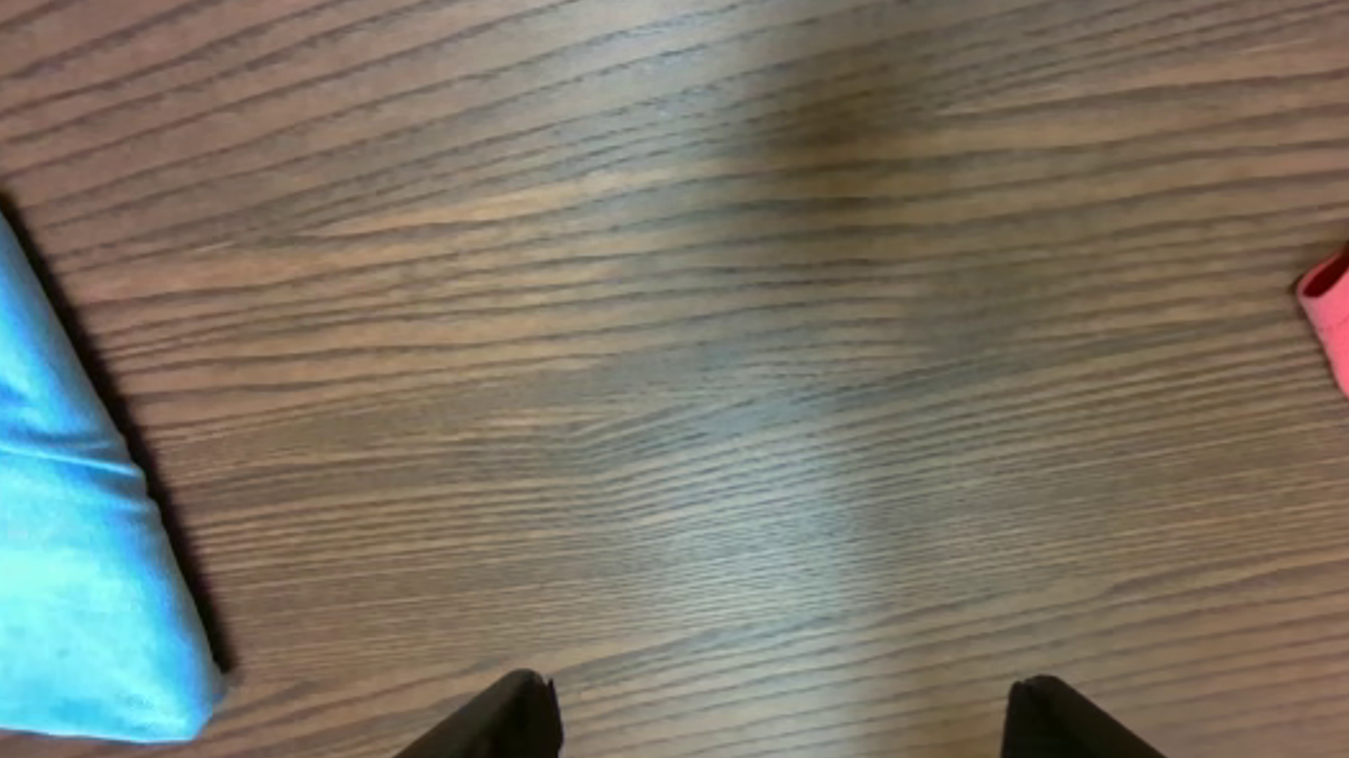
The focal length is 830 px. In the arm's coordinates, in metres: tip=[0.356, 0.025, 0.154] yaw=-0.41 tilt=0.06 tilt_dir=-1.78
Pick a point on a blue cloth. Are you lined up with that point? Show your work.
Blue cloth: pixel (88, 656)
Going straight down, the gripper lands at: (774, 271)
Gap right in the image ~ -0.229 m
Gap up in the image ~ -0.125 m
Image right, in the arm's axes = (cos(yaw), sin(yaw)) = (cos(-0.41), sin(-0.41)) = (0.917, -0.399)
Image up, in the arm's axes = (-sin(yaw), cos(yaw)) = (0.399, 0.917)
Move = gap right * image right + gap up * image up = -0.229 * (0.917, -0.399) + (-0.125) * (0.399, 0.917) = (-0.260, -0.023) m
Target = tip + move = (0.356, 0.025) + (-0.260, -0.023) = (0.096, 0.002) m
Distance to move = sqrt((-0.260)**2 + (-0.023)**2) = 0.261 m
Lined up (within 0.02 m)? 0.261 >= 0.02, so no
